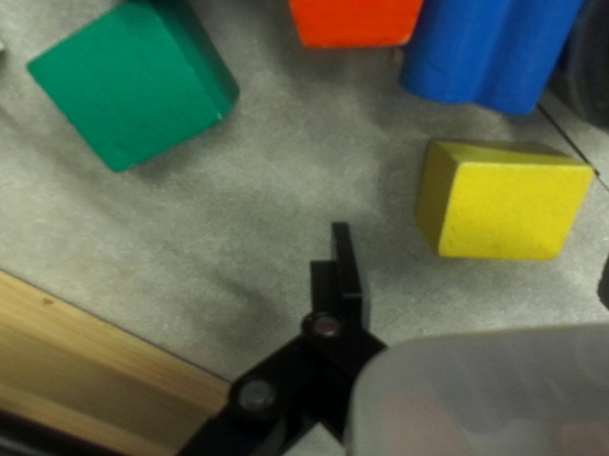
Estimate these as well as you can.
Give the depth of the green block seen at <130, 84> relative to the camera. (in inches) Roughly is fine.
5
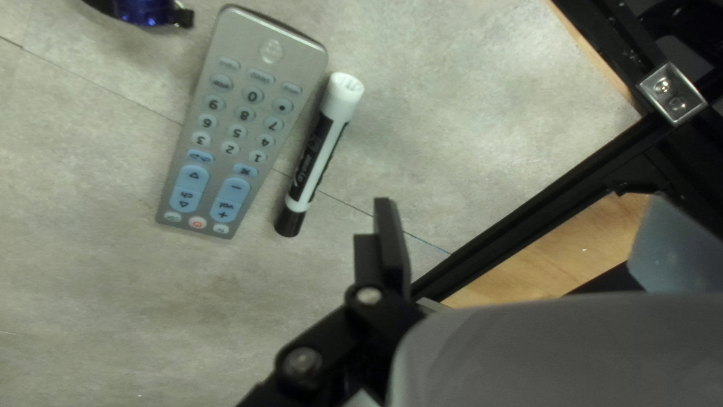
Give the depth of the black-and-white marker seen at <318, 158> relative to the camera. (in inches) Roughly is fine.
10
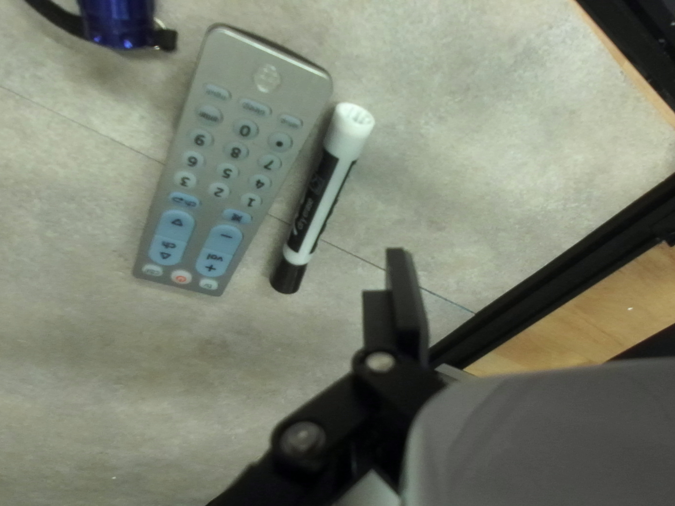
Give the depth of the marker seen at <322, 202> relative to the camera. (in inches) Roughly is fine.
10
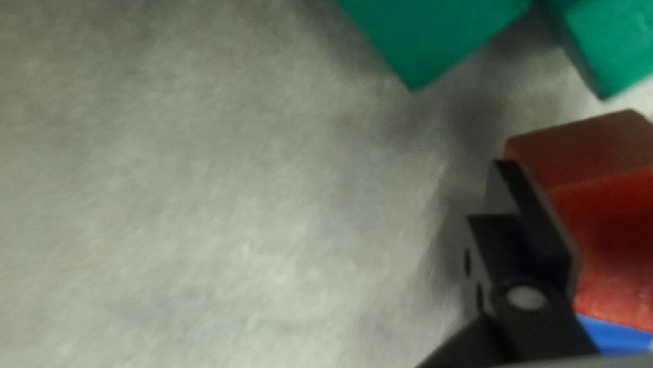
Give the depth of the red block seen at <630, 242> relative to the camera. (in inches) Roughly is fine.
6
